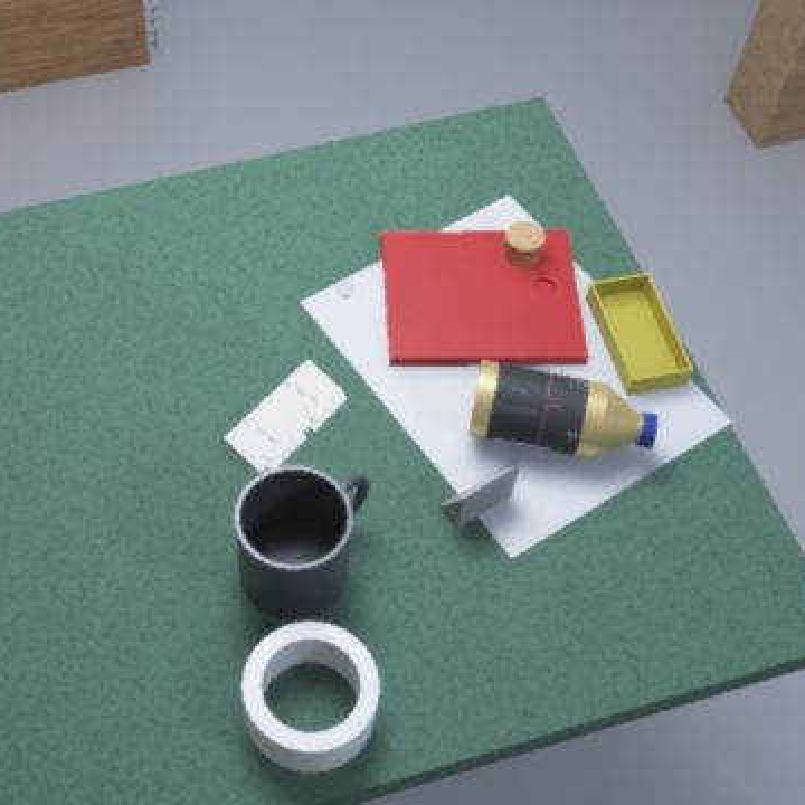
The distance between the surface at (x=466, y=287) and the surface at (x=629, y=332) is 16 cm.
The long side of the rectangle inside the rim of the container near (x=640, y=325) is 11 cm.
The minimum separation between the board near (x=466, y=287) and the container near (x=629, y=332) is 1 cm.
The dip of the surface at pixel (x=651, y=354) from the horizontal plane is 0°.
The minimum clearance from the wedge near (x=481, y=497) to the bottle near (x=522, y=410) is 3 cm.
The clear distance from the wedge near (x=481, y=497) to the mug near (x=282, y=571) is 7 cm.
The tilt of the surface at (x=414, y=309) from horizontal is 0°.
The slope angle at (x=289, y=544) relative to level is 0°.
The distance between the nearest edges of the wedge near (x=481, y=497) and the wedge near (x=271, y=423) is 13 cm.
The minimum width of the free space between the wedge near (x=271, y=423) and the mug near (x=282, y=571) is 5 cm.
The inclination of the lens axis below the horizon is 56°.
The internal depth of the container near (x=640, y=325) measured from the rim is 2 cm.
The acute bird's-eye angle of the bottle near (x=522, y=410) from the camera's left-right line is 10°.
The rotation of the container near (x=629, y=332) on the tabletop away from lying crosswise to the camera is 75°.
